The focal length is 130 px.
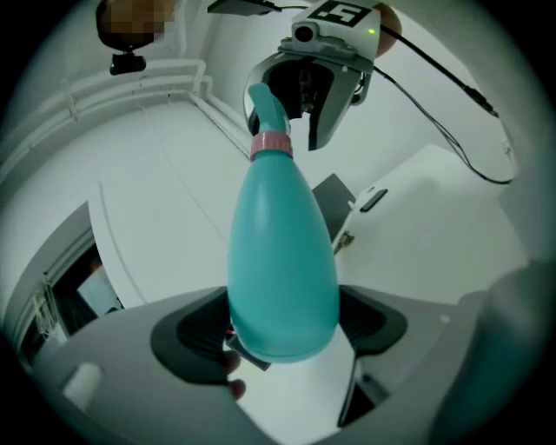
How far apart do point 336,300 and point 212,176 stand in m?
0.842

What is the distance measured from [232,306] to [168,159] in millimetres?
945

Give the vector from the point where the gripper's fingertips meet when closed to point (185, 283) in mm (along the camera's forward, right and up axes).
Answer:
(334, -400, -208)

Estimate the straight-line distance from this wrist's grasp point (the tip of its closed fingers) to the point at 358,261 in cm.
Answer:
32.5

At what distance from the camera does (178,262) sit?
464 millimetres

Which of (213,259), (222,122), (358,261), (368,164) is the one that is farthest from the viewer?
(222,122)

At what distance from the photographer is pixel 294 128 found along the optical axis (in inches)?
33.19

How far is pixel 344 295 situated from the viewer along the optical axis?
0.086 meters

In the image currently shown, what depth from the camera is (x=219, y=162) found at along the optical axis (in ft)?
2.559

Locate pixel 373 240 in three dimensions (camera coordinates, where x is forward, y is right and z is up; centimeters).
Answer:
(35.8, 29.3, -6.1)

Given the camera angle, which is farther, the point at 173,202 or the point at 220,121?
the point at 220,121

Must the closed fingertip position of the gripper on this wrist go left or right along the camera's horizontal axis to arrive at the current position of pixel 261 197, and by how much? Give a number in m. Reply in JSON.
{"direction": "left", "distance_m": 0.021}

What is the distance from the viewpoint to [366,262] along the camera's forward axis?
0.311 meters

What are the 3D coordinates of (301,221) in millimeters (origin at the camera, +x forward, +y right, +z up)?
(84, 14, 0)

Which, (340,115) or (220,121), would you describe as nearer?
(340,115)

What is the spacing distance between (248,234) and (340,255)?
44.8 centimetres

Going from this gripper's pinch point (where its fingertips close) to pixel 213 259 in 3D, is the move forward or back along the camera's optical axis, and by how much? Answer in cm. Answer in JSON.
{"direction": "forward", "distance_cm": 43.1}

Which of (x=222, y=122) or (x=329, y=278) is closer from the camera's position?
(x=329, y=278)

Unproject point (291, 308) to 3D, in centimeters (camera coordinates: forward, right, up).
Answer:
(6.8, 0.7, -5.2)

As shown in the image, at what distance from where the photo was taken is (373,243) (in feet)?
1.118

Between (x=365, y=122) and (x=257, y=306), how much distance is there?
1.039 m

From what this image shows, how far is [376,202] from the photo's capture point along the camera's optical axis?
52.9 cm

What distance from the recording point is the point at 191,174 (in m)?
0.655

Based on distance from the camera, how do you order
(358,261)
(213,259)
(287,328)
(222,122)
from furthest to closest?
(222,122) > (213,259) > (358,261) > (287,328)

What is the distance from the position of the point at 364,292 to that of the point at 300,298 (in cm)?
4.7

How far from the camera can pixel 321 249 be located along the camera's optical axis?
8.3 centimetres

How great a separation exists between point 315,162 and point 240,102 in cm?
95.1
